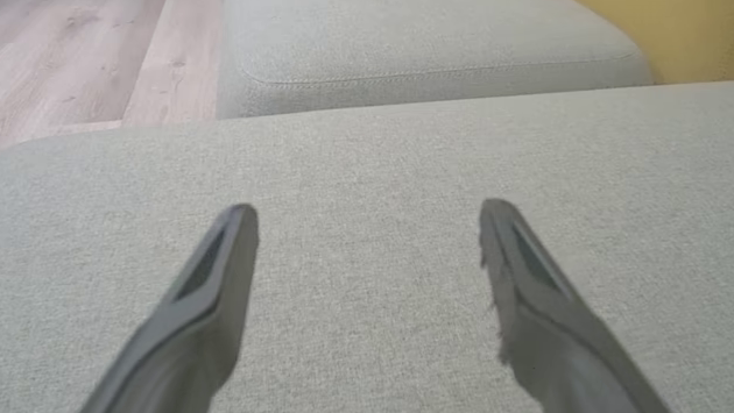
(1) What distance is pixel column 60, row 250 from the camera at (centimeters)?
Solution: approximately 34.7 cm
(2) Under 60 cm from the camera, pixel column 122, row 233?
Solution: yes
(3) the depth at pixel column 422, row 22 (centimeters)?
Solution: approximately 73.3 cm
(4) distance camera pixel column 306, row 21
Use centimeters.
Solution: approximately 74.1 cm
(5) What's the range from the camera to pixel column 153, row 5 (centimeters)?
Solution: approximately 204.0 cm
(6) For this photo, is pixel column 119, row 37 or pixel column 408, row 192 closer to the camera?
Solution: pixel column 408, row 192
